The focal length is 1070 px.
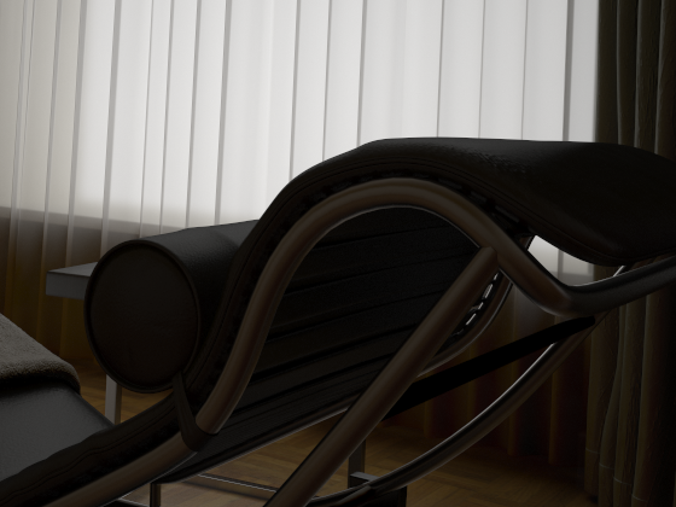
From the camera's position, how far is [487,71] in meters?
2.63

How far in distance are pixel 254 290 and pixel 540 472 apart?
6.60 feet

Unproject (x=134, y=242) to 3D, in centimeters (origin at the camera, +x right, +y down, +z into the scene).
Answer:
(-17, -1, 91)

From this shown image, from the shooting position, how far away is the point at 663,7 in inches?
83.2

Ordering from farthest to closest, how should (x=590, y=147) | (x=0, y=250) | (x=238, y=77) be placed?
(x=0, y=250) > (x=238, y=77) > (x=590, y=147)

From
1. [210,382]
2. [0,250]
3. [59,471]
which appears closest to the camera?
[210,382]

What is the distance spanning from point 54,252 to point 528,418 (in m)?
1.58

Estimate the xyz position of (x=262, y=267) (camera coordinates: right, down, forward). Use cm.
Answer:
(-6, 1, 85)

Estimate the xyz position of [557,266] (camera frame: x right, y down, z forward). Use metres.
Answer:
(0.52, 0.02, 2.64)

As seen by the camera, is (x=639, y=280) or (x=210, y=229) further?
(x=210, y=229)

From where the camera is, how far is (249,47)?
2.97 m

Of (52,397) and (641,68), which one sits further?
(641,68)

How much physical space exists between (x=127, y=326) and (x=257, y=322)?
0.44 feet

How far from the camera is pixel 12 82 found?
11.4ft

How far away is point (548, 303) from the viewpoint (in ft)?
2.45

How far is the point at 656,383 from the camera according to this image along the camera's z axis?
7.12 ft

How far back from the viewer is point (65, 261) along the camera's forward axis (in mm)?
3343

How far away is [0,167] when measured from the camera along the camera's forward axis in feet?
11.5

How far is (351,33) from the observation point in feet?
9.31

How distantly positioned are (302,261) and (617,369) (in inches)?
64.7

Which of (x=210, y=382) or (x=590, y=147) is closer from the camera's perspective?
(x=210, y=382)

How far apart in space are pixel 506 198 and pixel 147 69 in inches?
103

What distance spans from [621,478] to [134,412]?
1.30m
